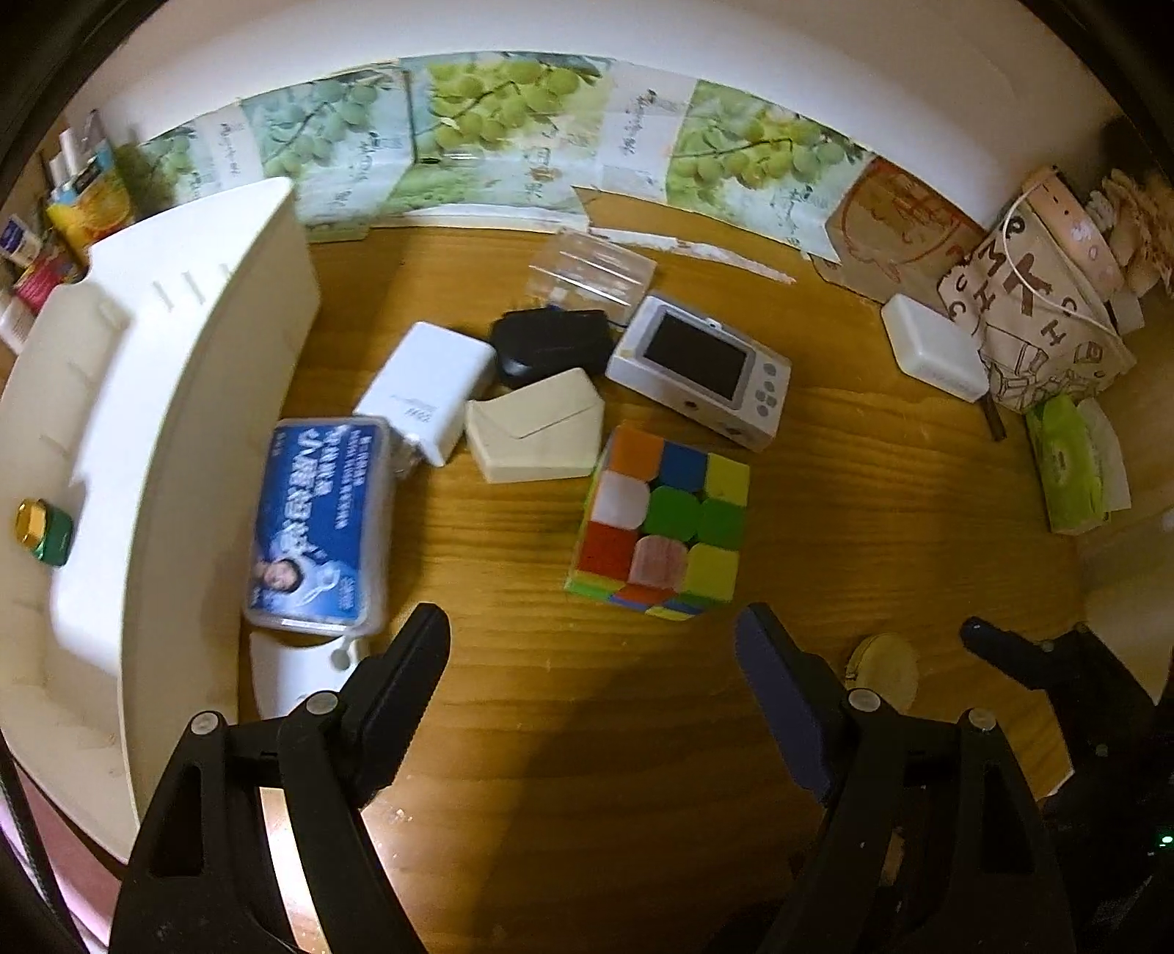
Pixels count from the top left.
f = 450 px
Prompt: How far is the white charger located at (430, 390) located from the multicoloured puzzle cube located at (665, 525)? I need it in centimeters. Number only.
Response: 11.5

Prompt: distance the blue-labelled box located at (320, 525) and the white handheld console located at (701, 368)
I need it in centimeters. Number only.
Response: 18.6

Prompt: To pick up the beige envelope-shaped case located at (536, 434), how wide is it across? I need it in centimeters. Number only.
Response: 5.8

